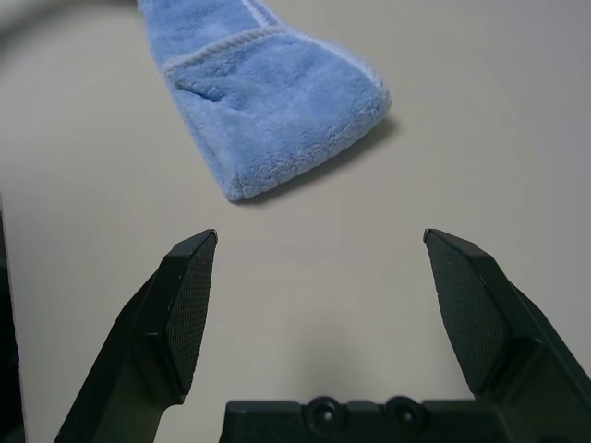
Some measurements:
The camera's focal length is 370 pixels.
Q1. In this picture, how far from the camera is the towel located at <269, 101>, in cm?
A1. 26

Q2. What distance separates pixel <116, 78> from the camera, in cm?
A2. 31

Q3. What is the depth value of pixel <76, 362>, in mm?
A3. 196

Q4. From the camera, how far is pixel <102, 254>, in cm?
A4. 23

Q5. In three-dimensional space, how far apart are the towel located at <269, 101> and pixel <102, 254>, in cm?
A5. 15

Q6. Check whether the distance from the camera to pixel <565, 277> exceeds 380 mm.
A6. no

